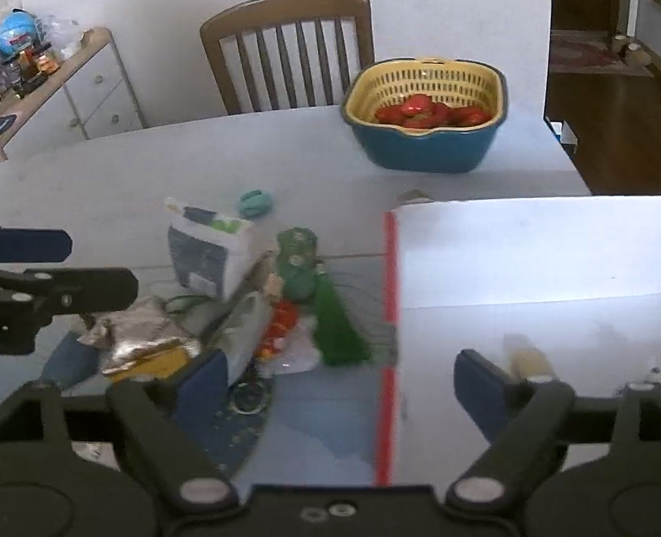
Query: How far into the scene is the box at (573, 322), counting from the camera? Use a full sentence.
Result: The box at (573, 322) has a depth from the camera of 34.4 centimeters.
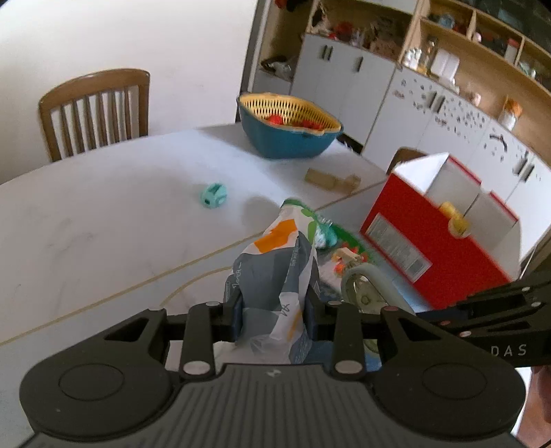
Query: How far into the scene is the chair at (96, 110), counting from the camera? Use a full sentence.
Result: The chair at (96, 110) has a depth from the camera of 77.9 centimeters.
